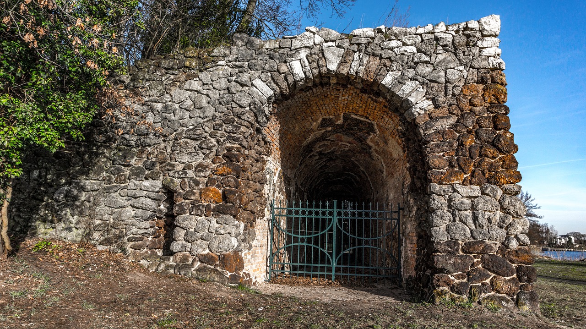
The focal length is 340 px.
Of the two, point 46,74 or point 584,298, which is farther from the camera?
point 584,298

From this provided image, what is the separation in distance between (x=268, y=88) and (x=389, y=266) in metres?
4.84

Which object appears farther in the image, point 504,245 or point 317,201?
point 317,201

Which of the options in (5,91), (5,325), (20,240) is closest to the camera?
(5,325)

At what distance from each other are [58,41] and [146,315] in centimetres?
394

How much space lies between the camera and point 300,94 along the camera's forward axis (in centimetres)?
702

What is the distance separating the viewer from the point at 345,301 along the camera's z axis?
547 cm

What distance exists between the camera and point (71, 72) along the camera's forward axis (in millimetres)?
5164

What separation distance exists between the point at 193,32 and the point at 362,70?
5378mm

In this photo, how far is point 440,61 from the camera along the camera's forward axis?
6.15m

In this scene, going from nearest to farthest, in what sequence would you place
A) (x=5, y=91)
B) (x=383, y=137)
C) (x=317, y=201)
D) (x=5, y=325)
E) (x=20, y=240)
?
(x=5, y=325)
(x=5, y=91)
(x=20, y=240)
(x=383, y=137)
(x=317, y=201)

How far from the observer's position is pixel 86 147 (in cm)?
629

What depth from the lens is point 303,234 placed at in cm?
1120

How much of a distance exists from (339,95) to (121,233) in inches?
193

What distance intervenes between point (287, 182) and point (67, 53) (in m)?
5.44

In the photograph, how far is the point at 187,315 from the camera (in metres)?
4.07

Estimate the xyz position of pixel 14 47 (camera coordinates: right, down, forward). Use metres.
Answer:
(-3.63, -1.53, 4.48)

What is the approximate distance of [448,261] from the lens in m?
5.36

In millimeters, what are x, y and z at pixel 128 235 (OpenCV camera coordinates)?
(-2904, 1260, 6082)

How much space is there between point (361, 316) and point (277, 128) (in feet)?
13.4

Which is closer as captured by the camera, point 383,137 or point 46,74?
point 46,74

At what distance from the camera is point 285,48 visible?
6547 millimetres

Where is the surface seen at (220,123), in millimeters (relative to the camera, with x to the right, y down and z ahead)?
(-1330, -759, 6301)
